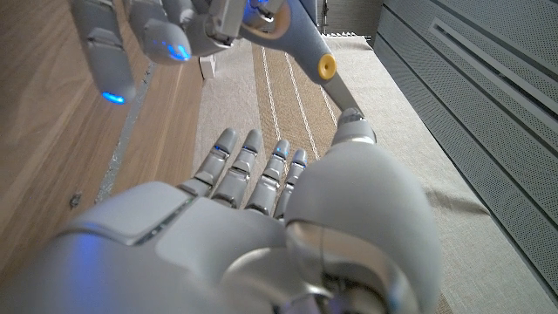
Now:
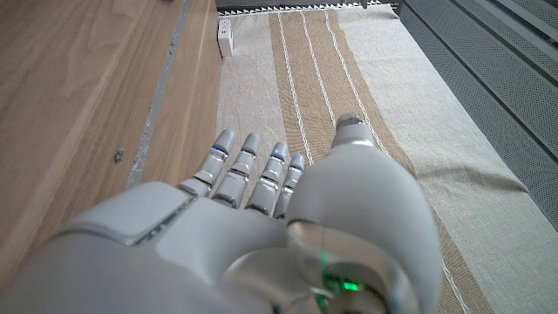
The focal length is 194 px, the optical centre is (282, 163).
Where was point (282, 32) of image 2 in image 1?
[264, 57]
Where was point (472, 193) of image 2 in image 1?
[441, 216]
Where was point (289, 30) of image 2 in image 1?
[271, 56]
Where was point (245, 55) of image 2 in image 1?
[227, 78]
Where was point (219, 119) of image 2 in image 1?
[198, 142]
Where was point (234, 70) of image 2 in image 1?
[216, 92]
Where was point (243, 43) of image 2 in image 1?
[226, 65]
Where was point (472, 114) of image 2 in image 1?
[441, 136]
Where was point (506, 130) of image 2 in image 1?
[469, 152]
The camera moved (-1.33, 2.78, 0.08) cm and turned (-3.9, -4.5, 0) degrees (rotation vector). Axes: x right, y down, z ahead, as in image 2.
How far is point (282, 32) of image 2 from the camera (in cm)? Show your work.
In image 1: (264, 57)
Lens distortion: small, but non-square pixels can throw off triangulation
Depth ≈ 85.1 cm
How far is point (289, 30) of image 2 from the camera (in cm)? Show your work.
In image 1: (271, 56)
Lens distortion: small, but non-square pixels can throw off triangulation
Depth ≈ 85.6 cm
